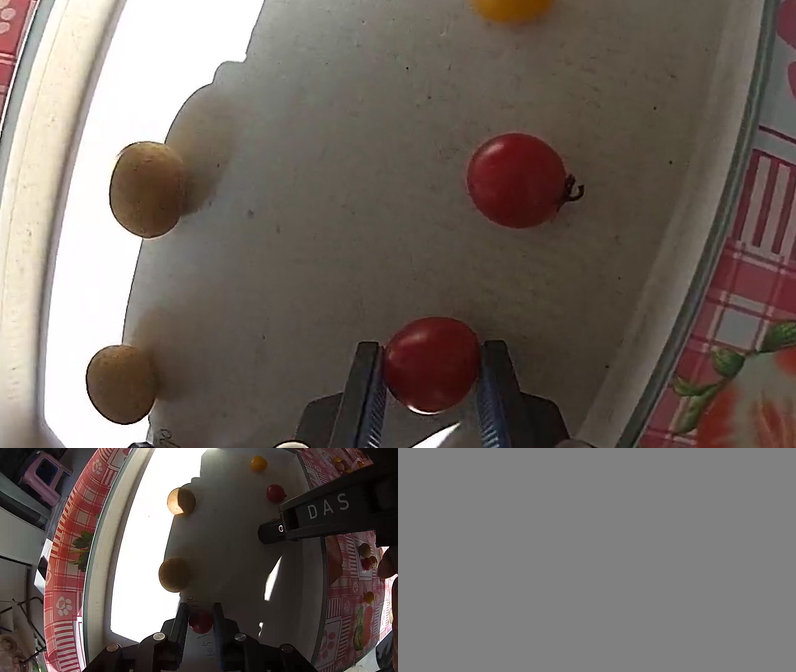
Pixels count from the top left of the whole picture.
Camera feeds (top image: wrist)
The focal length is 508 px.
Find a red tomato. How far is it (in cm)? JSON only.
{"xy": [515, 180], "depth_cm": 10.7}
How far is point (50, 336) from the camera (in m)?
0.165
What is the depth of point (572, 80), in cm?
11.9
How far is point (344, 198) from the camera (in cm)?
13.3
